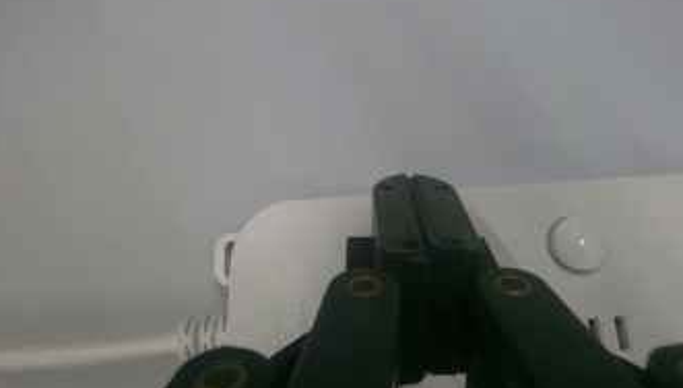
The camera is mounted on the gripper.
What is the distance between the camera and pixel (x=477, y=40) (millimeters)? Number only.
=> 164
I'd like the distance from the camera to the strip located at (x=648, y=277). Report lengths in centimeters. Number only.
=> 10.8
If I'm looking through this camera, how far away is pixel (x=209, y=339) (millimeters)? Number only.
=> 119
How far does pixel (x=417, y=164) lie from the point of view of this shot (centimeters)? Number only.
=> 15.2
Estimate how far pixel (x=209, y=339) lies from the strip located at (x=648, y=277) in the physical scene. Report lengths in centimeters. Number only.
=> 11.3
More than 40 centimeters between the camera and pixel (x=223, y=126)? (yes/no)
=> no
